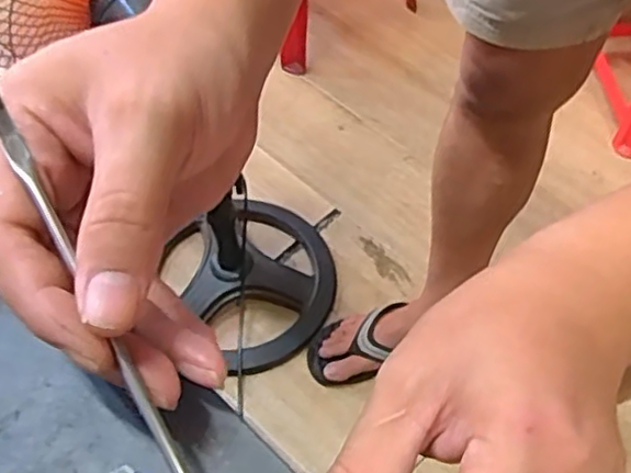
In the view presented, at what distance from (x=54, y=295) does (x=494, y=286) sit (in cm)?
13.6

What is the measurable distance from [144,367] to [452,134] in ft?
2.26

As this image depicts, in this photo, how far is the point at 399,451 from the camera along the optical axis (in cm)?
20.4

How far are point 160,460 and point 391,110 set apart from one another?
1.21 metres

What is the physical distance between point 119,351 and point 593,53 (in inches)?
25.37

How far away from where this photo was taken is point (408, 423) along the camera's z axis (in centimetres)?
20.5

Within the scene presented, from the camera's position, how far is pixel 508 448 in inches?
6.85

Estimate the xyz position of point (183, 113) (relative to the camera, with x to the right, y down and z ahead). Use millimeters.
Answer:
(-41, -37, 226)

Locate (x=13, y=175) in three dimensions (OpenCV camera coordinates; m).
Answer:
(-0.090, -0.017, 0.215)

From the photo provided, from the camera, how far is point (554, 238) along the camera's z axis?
9.66 inches

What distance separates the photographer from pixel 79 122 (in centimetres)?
22.8

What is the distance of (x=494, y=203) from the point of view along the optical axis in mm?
851

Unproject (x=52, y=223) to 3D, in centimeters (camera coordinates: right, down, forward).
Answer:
(-8.0, -0.3, 21.7)

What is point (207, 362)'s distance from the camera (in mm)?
225

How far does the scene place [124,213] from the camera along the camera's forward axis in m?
0.21

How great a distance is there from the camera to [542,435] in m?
0.17
